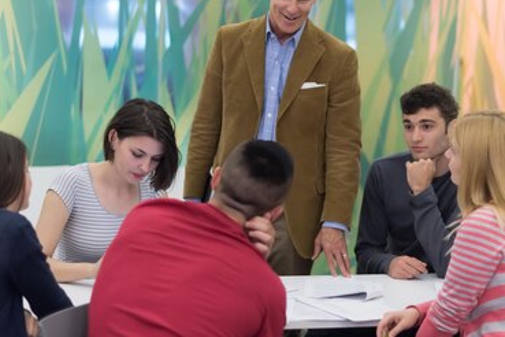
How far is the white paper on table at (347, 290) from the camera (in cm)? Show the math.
Endpoints: (305, 287), (381, 289)
Real span ≈ 23.9 cm
Span in the image = √((381 - 305)² + (289 - 287)²) = 76 px
Focal length ≈ 1020 px
Depth = focal length · real span / span in the image = 1020 · 23.9 / 76 = 320.8 cm
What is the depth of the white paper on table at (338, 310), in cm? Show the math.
Endpoints: (300, 302), (383, 302)
Real span ≈ 24.7 cm
Span in the image = 383 - 300 = 83 px
Depth = focal length · real span / span in the image = 1020 · 24.7 / 83 = 303.5 cm
